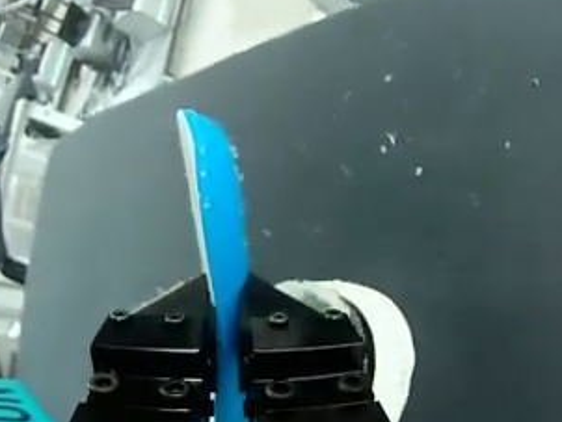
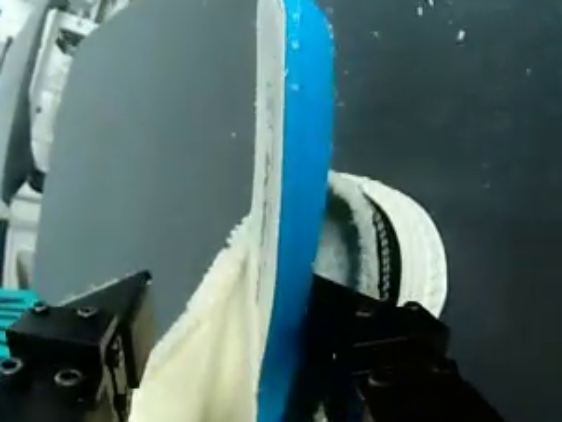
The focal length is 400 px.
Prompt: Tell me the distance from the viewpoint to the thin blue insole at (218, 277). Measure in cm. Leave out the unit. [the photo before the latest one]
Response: 10

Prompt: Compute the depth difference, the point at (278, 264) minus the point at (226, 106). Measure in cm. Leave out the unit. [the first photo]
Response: -6

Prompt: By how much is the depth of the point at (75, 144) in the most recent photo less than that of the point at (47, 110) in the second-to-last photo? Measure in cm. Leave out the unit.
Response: 65

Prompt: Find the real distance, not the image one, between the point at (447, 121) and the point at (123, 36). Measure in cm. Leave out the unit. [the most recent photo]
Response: 38

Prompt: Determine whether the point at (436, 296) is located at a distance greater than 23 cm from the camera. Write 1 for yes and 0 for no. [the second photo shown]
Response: 0

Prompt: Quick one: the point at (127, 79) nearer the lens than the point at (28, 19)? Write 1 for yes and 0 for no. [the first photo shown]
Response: 1

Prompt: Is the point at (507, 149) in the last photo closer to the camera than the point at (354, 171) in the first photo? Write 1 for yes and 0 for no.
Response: 1

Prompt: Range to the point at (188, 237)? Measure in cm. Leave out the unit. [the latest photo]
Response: 25

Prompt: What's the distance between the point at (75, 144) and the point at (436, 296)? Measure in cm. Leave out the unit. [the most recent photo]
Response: 45

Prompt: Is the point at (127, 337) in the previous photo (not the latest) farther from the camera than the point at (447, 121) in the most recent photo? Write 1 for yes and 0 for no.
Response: 0

